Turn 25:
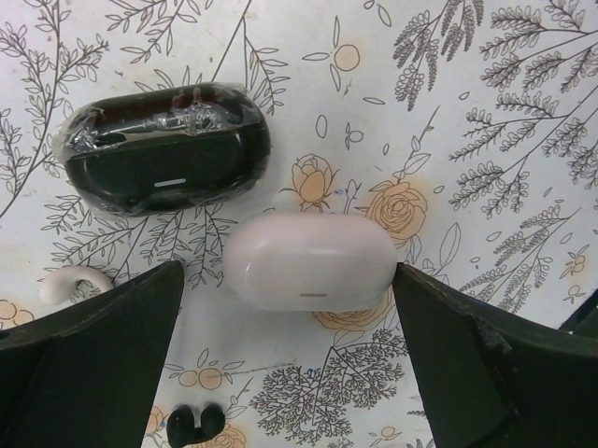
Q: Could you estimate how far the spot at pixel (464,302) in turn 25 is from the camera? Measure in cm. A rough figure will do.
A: The spot at pixel (464,302) in turn 25 sits about 10 centimeters away.
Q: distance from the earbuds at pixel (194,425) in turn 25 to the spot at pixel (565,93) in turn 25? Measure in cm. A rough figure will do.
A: About 22 centimeters apart.
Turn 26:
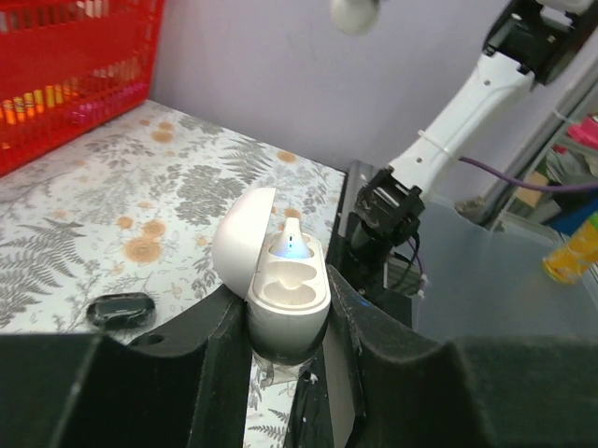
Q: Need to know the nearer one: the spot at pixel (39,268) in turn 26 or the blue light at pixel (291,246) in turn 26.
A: The blue light at pixel (291,246) in turn 26 is closest.
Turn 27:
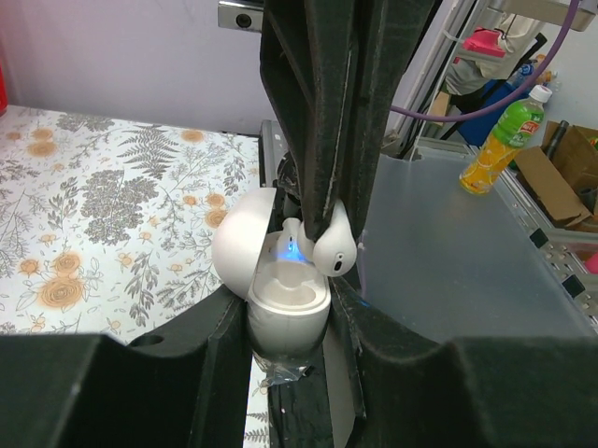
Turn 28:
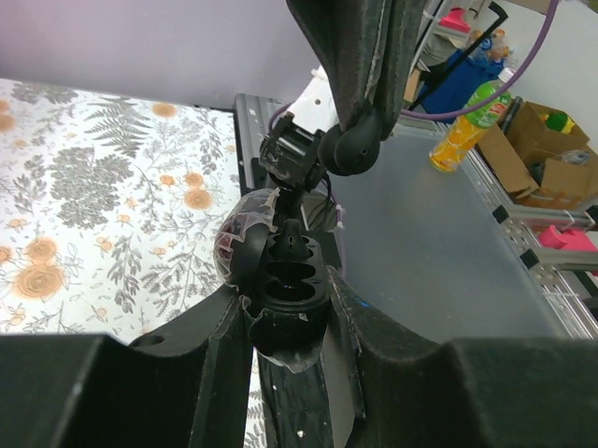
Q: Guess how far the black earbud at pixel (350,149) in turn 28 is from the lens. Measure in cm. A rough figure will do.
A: Roughly 11 centimeters from the viewpoint.
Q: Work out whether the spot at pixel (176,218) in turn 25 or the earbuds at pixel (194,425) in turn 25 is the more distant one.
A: The more distant is the earbuds at pixel (194,425) in turn 25.
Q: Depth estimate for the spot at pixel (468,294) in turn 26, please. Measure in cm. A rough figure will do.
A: About 59 centimeters from the camera.
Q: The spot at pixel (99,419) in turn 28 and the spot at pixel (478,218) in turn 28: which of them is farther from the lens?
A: Looks like the spot at pixel (478,218) in turn 28.
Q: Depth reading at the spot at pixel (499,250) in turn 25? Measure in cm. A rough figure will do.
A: Looks like 17 centimeters.
